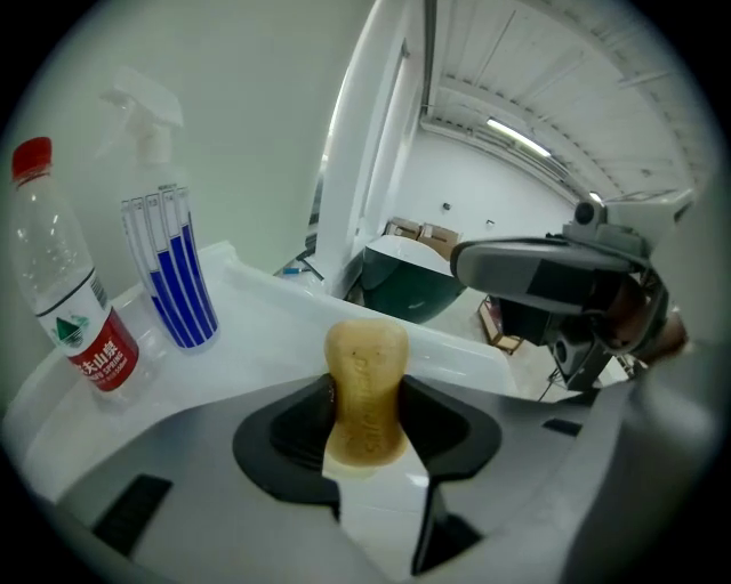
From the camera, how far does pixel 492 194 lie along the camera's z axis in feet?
9.406

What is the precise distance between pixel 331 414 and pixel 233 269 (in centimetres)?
27.4

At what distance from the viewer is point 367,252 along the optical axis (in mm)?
1010

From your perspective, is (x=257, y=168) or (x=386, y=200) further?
(x=386, y=200)

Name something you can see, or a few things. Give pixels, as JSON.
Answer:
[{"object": "red cap", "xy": [33, 159]}]

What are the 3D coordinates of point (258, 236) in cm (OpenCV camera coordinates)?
(-42.8, -22.1, 61.1)

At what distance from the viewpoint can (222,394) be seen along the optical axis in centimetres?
12.1

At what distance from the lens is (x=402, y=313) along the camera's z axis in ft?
3.816

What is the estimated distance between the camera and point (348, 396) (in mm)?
83

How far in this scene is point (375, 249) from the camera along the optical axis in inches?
37.61

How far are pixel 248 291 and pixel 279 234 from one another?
0.632 m

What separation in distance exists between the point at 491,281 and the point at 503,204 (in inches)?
175.54

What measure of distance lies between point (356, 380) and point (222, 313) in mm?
214

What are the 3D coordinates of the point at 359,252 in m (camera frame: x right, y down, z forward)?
(-0.052, -0.325, 1.413)

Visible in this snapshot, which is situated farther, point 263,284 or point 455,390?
point 263,284

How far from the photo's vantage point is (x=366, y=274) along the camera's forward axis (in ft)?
3.844

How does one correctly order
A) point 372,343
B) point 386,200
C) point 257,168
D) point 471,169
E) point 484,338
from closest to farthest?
point 372,343 → point 257,168 → point 484,338 → point 386,200 → point 471,169

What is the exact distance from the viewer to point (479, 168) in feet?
8.820
